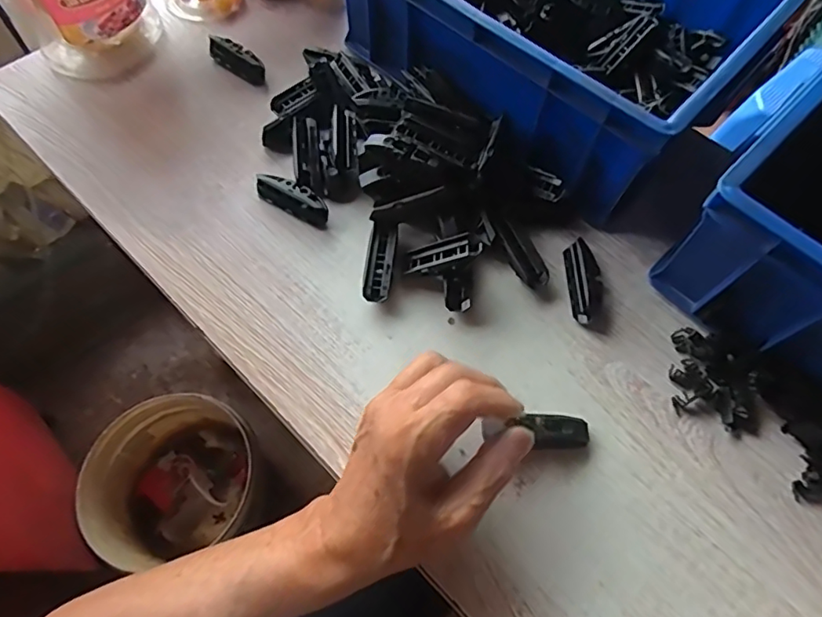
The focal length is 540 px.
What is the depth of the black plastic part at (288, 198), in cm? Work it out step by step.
Endpoints: (256, 180), (328, 216)
Real span ≈ 6.9 cm
Span in pixels = sqrt((328 - 256)^2 + (216 - 180)^2) = 80 px
Distance from the camera = focal length * real span / span in pixels = 540 * 6.9 / 80 = 46.6 cm
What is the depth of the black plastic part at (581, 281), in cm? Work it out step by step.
Endpoints: (577, 237), (591, 324)
Real span ≈ 7.0 cm
Span in pixels = sqrt((591 - 577)^2 + (324 - 237)^2) = 88 px
Distance from the camera = focal length * real span / span in pixels = 540 * 7.0 / 88 = 43.0 cm
